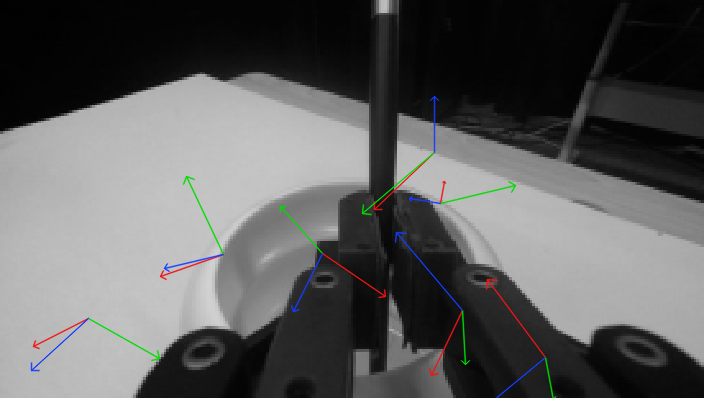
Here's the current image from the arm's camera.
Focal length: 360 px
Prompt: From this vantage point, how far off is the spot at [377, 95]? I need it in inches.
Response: 4

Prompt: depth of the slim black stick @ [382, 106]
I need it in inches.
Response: 4

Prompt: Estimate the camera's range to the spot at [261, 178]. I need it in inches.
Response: 13

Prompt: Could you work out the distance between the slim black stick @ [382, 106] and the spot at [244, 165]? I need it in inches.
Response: 11

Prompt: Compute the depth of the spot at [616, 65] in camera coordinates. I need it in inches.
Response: 56

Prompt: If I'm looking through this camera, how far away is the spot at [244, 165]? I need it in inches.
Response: 14

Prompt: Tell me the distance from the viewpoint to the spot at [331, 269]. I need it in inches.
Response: 3

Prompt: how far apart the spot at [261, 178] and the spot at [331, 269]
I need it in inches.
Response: 11

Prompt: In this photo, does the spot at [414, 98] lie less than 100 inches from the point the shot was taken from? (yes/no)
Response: yes

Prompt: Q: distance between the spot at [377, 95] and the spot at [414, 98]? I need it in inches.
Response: 60

